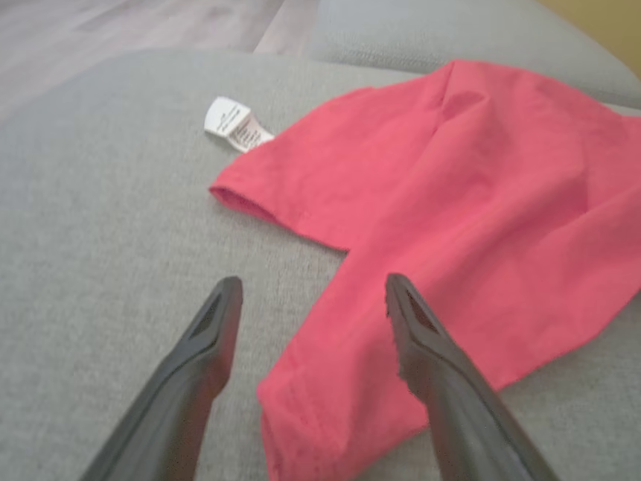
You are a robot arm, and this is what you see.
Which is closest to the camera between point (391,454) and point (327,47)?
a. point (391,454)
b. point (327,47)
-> a.
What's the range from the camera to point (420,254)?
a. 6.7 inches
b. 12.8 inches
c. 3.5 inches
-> a.
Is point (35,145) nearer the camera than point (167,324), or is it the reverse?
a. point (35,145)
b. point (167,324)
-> b.
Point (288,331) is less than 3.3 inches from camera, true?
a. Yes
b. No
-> b.
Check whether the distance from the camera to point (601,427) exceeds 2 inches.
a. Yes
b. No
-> a.
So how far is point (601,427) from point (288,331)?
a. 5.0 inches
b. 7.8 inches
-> a.
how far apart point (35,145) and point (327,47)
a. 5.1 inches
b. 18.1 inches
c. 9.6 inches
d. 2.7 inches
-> b.
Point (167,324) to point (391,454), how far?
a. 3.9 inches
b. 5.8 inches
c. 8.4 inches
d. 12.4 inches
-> a.
